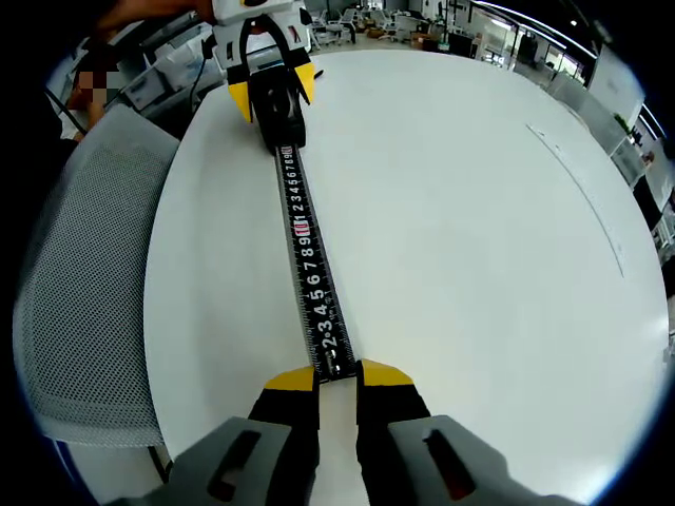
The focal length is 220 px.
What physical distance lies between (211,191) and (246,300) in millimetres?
134

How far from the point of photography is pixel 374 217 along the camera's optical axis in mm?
168

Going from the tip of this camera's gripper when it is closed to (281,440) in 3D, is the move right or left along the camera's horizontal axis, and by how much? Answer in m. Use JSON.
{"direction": "left", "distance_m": 0.022}

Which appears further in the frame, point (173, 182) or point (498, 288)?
point (173, 182)

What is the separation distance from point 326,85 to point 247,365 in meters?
0.39

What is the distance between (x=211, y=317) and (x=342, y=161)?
0.18 m

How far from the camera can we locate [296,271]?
0.444ft

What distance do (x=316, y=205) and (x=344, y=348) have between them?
0.11 metres

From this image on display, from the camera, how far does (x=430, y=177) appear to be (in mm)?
182

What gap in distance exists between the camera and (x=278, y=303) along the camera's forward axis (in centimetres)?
14.7

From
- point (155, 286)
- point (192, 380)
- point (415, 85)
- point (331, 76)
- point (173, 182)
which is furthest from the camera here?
point (331, 76)

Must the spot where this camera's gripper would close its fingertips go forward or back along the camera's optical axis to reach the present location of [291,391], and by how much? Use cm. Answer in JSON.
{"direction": "back", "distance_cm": 4.6}

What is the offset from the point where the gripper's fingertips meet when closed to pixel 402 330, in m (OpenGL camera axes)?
(0.035, 0.018, -0.008)

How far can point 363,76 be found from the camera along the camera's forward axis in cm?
29.6

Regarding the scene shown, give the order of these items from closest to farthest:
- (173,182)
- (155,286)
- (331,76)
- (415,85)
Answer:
(155,286) → (173,182) → (415,85) → (331,76)

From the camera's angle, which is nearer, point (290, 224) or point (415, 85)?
point (290, 224)

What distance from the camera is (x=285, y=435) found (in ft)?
0.17

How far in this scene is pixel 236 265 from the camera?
6.35 inches

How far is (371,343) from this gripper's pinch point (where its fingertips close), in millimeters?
20

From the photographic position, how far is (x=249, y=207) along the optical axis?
0.18 metres

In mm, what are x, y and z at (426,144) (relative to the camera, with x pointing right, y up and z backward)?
(91, 124, -202)

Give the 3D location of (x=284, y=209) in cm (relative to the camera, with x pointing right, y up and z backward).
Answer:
(-4.3, 3.9, -16.2)

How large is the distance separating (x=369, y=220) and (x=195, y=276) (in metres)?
0.15

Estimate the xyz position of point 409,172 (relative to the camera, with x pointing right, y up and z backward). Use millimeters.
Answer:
(62, 81, -186)

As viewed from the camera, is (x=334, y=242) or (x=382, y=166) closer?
(x=334, y=242)

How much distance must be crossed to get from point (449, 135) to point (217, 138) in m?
0.31

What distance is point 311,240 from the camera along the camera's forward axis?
144mm
